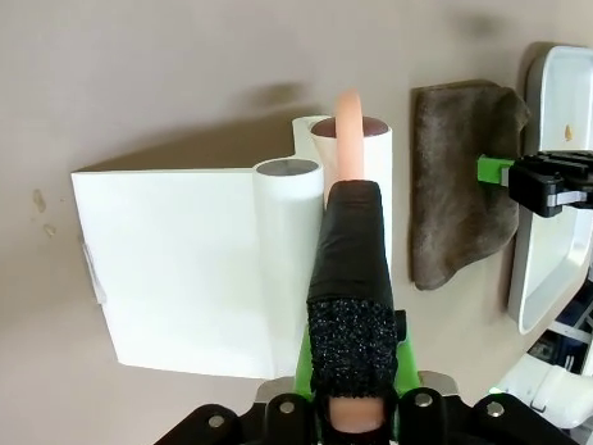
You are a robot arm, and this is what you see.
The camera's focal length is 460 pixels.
Estimate how far from the lens point (363, 248) is.
A. 3 inches B. 2 inches C. 9 inches D. 5 inches
D
Can you tell if point (576, 121) is closer to the camera than point (195, 305)?
A. No B. Yes
A
What's the spatial distance between point (195, 305) and point (165, 142)?
A. 1 inch B. 3 inches C. 2 inches
B
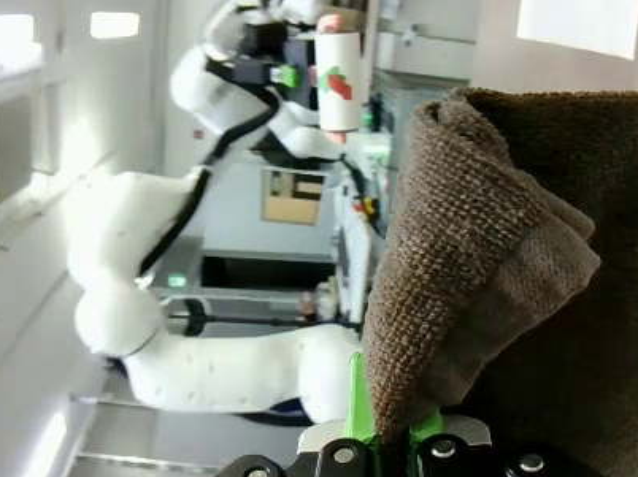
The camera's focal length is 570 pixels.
Estimate how far from the lens point (48, 387) is.
A. 69 inches B. 127 inches
B
Can you tell if point (361, 178) is closer to the camera than point (64, 319)?
A. No B. Yes
B
What's the spatial distance between point (275, 268) and point (80, 164)?
A. 230 inches B. 95 inches C. 61 inches D. 148 inches
B
